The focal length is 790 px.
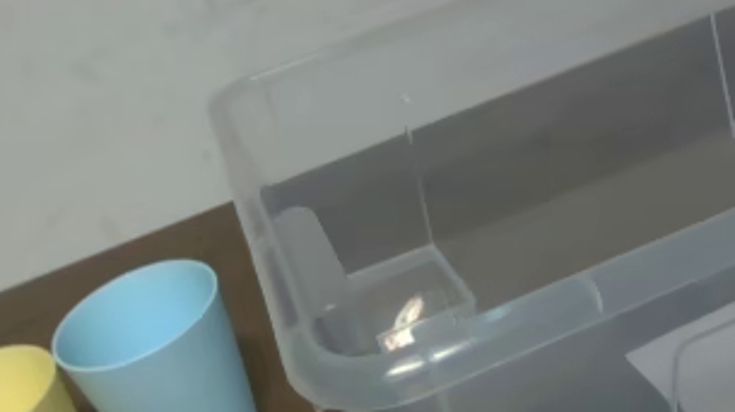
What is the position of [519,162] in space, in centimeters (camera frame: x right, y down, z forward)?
(9.0, -2.5, 47.0)

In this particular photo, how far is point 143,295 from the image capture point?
1.209ft

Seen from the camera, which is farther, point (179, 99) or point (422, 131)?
point (179, 99)

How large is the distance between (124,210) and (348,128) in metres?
0.249

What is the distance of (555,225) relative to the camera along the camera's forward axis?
0.456m

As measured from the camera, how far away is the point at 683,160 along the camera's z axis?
0.481 meters

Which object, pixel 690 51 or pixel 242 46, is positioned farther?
pixel 242 46

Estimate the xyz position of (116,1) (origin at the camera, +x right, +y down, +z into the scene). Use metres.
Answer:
(-0.173, -0.141, 0.548)

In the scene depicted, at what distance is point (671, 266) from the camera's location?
0.188 meters

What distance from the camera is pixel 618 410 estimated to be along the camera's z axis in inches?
8.40

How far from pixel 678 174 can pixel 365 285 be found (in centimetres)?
19.7

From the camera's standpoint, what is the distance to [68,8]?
0.542 m

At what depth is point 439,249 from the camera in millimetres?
467

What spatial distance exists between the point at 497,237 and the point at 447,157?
0.182 ft

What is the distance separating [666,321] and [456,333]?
0.061m

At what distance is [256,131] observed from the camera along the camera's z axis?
418 mm

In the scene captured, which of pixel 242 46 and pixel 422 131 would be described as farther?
pixel 242 46

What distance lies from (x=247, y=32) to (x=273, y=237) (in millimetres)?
369

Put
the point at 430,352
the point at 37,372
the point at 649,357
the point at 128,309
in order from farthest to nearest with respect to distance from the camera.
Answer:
the point at 128,309
the point at 37,372
the point at 649,357
the point at 430,352

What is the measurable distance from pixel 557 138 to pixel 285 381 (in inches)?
8.49

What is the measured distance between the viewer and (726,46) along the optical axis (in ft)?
1.570

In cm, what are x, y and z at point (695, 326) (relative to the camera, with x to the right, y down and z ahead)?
(8.8, 3.3, 20.9)

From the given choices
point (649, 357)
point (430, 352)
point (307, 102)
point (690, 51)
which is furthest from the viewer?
point (690, 51)
